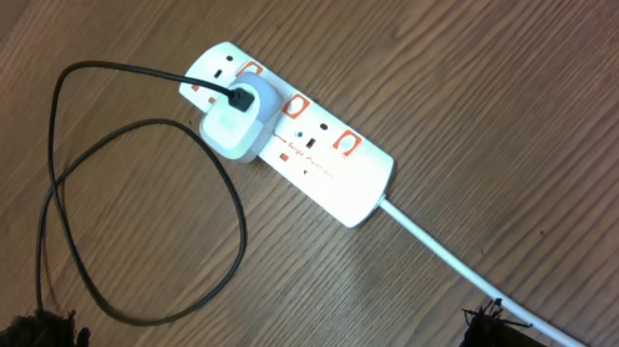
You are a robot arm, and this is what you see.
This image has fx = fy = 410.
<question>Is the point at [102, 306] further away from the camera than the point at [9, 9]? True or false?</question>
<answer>False.</answer>
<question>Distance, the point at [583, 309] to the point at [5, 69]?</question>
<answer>61.6 centimetres.</answer>
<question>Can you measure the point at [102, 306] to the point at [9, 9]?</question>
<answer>37.4 centimetres.</answer>
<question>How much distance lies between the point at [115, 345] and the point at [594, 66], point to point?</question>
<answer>47.6 centimetres.</answer>
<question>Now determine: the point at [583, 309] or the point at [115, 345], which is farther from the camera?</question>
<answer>The point at [115, 345].</answer>
